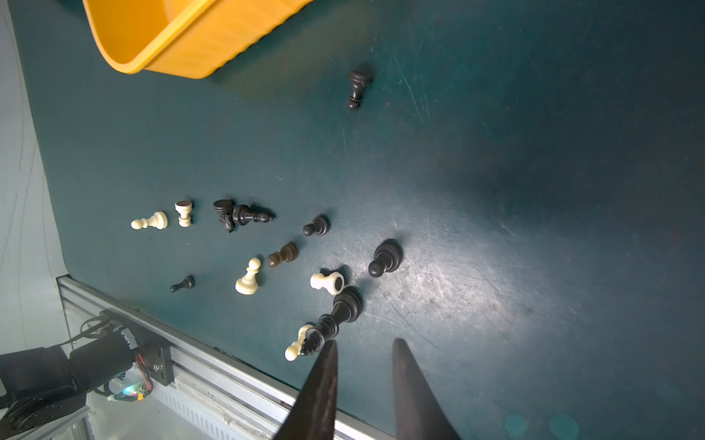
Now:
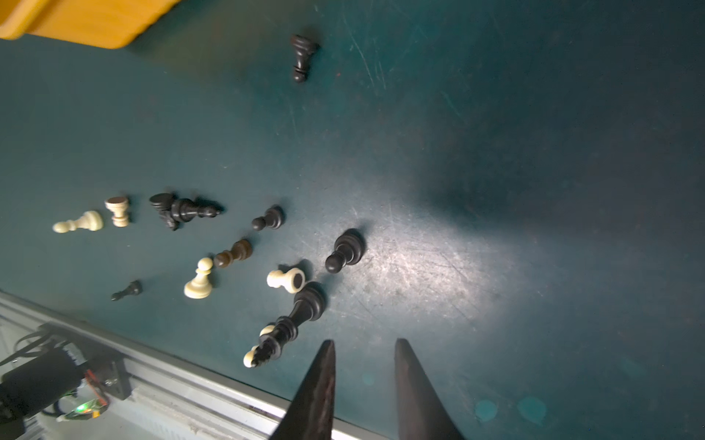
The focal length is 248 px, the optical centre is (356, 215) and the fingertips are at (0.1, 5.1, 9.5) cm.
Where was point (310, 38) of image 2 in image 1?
[366, 74]
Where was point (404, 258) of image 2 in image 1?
[439, 269]
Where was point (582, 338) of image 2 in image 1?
[617, 358]
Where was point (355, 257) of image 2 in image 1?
[393, 264]
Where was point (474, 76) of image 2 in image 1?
[511, 108]
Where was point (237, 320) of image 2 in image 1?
[277, 317]
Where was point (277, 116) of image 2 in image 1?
[330, 138]
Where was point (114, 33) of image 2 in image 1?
[201, 67]
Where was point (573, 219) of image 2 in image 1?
[606, 241]
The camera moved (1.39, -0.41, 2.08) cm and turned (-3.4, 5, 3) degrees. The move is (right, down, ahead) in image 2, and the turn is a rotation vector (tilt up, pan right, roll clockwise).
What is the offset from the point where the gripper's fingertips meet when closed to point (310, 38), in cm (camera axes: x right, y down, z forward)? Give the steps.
Match in image 1: (366, 74)
Lens distortion: small
With the camera's turn undone = (366, 74) rotated by (3.4, -5, -3) degrees = (336, 54)
Disparity in x = 336 - 310 = 26 px
Pixels from centre = 336 - 356 = -20 px
Depth = (focal length * move right - pixels from centre * move ahead) / disparity = (248 * 1.39 - (-20) * 2.08) / 26 = (344.72 - (-41.6)) / 26 = 386.32 / 26 = 14.9 cm
Right of the camera ≈ -2.8 cm
Down from the camera ≈ -10.0 cm
From the fingertips = (right, down, depth) - fingertips = (-2.8, -10.0, 14.9) - (0.1, 5.1, 9.5) = (-2.9, -15.1, 5.4) cm
Between the fingers? no
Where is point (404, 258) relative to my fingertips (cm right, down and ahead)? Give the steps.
Match in image 1: (439, 269)
Lens distortion: small
With the camera's turn undone = (439, 269) rotated by (3.4, -5, -3) degrees = (417, 249)
Disparity in x = 417 - 404 = 13 px
Pixels from centre = 417 - 356 = 61 px
Depth = (focal length * move right - pixels from centre * move ahead) / disparity = (248 * 1.39 - 61 * 2.08) / 13 = (344.72 - 126.88) / 13 = 217.84 / 13 = 16.8 cm
Right of the camera ≈ 3.3 cm
Down from the camera ≈ 2.7 cm
From the fingertips = (right, down, depth) - fingertips = (3.3, 2.7, 16.8) - (0.1, 5.1, 9.5) = (3.2, -2.4, 7.3) cm
Between the fingers? no
